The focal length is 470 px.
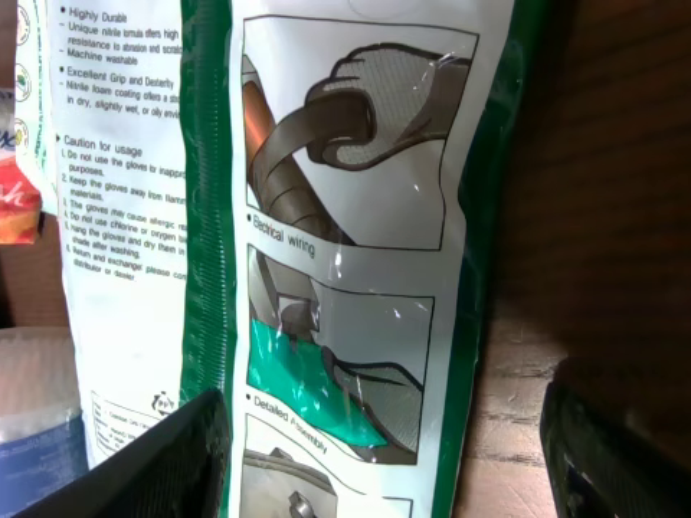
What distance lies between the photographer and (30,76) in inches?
6.36

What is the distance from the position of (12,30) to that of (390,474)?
25.1cm

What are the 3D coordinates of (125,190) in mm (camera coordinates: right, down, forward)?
(-57, -18, 126)

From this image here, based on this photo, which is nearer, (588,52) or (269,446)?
(588,52)

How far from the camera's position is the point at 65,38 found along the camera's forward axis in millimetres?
128

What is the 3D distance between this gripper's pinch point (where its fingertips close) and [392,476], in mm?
12

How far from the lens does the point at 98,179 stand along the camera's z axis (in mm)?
130

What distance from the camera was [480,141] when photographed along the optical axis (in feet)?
0.257

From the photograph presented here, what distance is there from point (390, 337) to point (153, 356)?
0.077 metres

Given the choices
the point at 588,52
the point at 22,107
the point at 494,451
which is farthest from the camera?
the point at 22,107

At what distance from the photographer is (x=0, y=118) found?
200mm

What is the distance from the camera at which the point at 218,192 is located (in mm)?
106

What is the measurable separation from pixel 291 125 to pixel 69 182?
83 mm

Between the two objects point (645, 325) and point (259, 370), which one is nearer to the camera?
point (645, 325)

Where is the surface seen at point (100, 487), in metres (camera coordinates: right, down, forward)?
(-0.033, 0.030, 0.065)

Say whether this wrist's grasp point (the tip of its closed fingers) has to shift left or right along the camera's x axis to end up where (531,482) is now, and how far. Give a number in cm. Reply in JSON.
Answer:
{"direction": "right", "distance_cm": 3.3}

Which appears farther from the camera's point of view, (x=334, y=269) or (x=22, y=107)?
(x=22, y=107)

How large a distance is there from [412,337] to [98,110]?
101mm

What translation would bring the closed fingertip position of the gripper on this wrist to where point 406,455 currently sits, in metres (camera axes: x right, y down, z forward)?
(0.006, 0.006, 0.001)

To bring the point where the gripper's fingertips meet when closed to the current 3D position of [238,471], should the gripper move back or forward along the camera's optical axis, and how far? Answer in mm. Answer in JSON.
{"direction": "forward", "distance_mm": 25}

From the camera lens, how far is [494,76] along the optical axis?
76 millimetres

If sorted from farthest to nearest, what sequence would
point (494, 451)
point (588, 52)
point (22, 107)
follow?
1. point (22, 107)
2. point (494, 451)
3. point (588, 52)

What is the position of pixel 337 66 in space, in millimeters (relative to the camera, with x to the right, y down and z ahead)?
(-1, -32, 78)

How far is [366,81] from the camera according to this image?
7.7cm

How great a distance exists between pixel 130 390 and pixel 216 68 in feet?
0.316

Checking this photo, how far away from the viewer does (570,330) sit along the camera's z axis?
8.6 centimetres

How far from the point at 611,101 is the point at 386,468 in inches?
3.23
